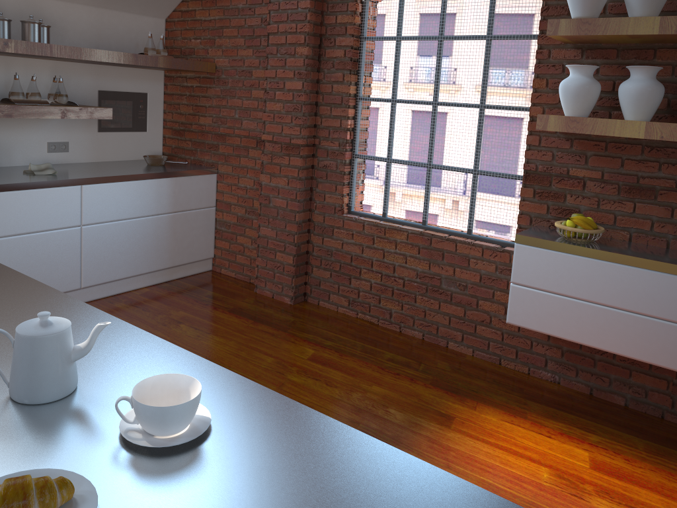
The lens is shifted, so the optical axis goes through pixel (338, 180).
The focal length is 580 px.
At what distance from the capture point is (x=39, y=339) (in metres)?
1.05

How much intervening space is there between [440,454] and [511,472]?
0.30 metres

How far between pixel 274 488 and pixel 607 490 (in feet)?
6.70

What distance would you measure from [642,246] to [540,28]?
4.10 ft

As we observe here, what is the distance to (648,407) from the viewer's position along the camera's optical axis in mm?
2978

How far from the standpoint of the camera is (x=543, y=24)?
3.14 meters

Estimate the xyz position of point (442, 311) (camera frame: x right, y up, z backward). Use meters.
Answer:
(0.65, -0.81, -3.63)

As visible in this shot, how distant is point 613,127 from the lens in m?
2.66

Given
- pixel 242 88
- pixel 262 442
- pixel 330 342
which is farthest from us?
pixel 242 88

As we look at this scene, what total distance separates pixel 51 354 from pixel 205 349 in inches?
95.4

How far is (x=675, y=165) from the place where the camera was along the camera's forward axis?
2.82 meters

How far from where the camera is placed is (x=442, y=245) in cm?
360

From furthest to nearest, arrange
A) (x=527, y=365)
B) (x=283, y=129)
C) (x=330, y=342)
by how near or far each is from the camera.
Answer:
(x=283, y=129) > (x=330, y=342) > (x=527, y=365)

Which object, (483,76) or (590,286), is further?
(483,76)

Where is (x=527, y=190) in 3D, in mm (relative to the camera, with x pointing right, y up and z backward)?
(1057, -53, -3258)

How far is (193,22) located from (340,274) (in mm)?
2419

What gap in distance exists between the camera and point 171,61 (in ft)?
14.2

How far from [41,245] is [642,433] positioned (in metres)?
3.53

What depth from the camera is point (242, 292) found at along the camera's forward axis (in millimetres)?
4384

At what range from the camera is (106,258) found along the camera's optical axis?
13.3 feet

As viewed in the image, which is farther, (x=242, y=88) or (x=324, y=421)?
(x=242, y=88)

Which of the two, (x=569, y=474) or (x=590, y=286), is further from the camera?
(x=590, y=286)

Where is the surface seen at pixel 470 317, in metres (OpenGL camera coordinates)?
(0.80, -0.83, -3.52)
